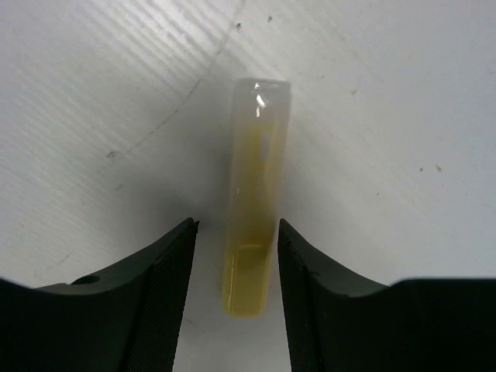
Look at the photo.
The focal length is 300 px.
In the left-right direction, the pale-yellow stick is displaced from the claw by 0.010 m to the right.
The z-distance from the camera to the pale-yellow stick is 0.139 m.
